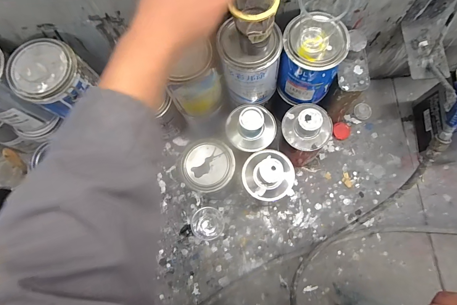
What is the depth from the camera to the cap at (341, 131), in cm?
66.6
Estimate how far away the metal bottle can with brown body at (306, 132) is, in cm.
57.9
